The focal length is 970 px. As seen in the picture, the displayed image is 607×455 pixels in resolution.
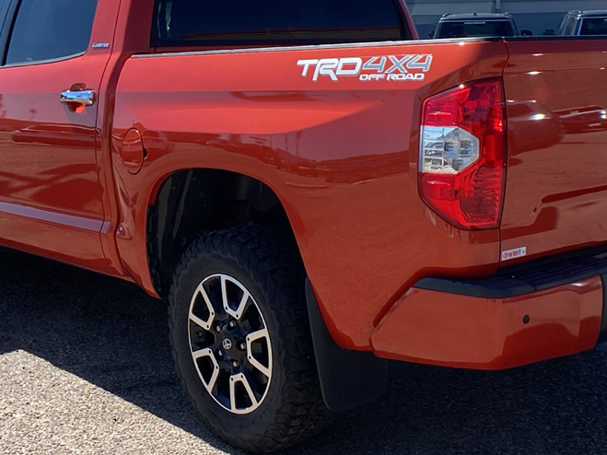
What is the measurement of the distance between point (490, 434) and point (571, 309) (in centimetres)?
108

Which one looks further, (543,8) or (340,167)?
(543,8)

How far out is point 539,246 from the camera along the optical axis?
2.96m

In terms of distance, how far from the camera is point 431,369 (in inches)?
182

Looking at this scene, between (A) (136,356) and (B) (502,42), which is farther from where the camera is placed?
(A) (136,356)

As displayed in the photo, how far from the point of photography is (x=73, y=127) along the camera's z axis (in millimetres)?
4233

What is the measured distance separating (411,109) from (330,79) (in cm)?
37

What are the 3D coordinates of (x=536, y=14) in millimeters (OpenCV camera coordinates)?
(6031, -5512, 24566)

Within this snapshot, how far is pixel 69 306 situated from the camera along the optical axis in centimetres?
575

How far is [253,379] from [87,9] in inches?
74.9

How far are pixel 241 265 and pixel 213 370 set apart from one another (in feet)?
1.78

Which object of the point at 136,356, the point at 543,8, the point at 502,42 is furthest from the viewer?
the point at 543,8

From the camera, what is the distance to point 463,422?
393 centimetres

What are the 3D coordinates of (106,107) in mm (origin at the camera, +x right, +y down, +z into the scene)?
(-812, -499, 4026)

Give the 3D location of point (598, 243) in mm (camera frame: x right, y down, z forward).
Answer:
(977, 53, 3170)

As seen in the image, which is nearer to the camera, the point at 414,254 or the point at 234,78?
the point at 414,254

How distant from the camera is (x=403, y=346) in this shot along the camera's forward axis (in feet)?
9.84

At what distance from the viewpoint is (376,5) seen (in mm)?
4863

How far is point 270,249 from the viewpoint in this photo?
3.43 metres

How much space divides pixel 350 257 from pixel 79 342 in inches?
96.5

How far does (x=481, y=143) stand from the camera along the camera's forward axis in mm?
2762

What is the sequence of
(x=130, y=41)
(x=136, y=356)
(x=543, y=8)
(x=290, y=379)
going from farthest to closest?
(x=543, y=8), (x=136, y=356), (x=130, y=41), (x=290, y=379)

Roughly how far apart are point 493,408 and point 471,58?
1.85 meters
